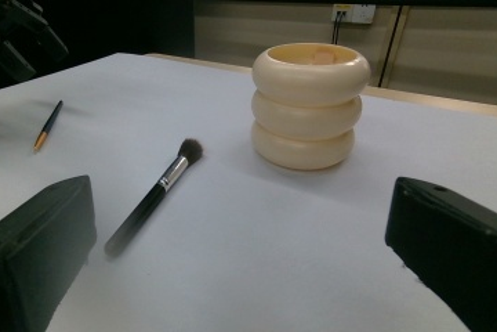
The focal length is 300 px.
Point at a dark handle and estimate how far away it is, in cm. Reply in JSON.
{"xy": [116, 245], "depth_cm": 21.6}
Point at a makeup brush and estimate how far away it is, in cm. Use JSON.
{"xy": [191, 148], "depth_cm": 30.4}
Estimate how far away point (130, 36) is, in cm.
123.1
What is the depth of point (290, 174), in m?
0.284
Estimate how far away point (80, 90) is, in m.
0.506
